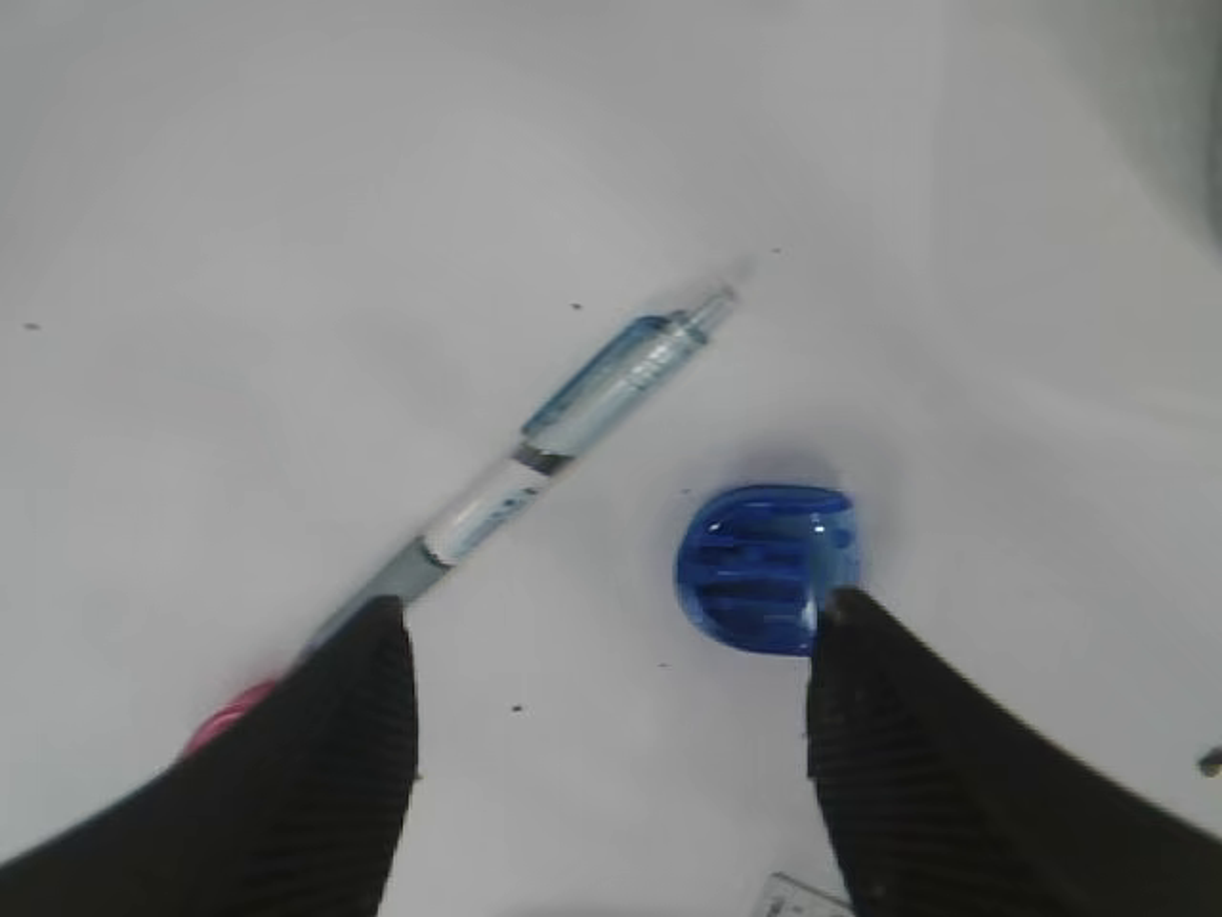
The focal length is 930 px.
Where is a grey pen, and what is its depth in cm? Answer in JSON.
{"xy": [655, 344], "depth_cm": 22.1}
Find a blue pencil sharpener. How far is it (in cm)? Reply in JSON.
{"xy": [766, 553], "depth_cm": 21.3}
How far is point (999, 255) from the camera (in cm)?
21.2
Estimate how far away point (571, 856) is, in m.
0.246
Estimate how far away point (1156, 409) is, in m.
0.209
